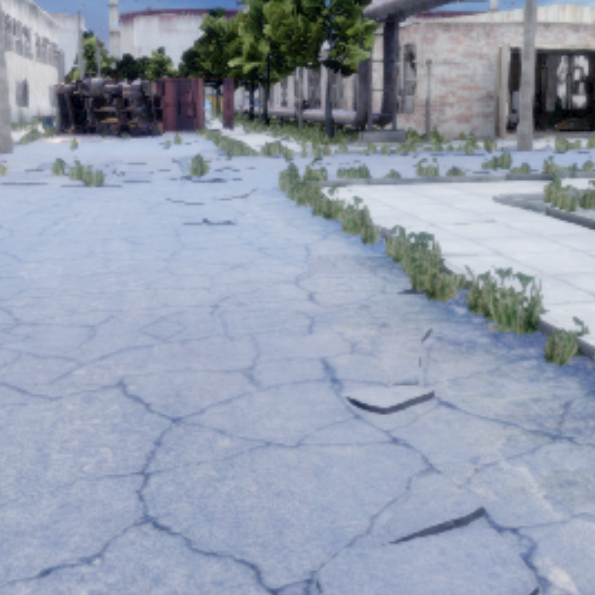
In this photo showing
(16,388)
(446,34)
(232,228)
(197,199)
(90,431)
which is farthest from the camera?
(446,34)

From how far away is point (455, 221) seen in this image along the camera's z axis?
10.6 meters

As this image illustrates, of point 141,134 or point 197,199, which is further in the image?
point 141,134

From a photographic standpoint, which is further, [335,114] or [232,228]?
[335,114]

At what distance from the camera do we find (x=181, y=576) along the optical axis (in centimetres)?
289

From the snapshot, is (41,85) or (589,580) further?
(41,85)

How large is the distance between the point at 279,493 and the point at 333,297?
3.38 m

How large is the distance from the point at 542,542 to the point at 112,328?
3.76m

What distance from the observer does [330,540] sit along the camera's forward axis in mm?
3118

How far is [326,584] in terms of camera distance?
2791 mm

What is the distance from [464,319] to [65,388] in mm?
3223

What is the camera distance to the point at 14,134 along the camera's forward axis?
40.1 meters

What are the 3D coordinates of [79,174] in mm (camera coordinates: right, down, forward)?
(-5095, -2929, 16249)

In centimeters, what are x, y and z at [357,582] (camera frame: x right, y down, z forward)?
(22, 104, 280)

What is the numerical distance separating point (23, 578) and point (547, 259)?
6763mm

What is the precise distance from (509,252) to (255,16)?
115 feet

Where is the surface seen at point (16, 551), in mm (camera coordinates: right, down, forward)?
(-1154, 1018, 3027)

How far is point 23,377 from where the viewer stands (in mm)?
4812

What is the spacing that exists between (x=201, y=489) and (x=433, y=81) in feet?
95.6

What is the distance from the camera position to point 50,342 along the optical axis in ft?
18.0

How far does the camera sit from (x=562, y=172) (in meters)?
16.0

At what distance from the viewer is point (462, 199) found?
12968 millimetres

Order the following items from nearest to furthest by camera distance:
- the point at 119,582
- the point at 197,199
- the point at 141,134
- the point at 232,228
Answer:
the point at 119,582
the point at 232,228
the point at 197,199
the point at 141,134
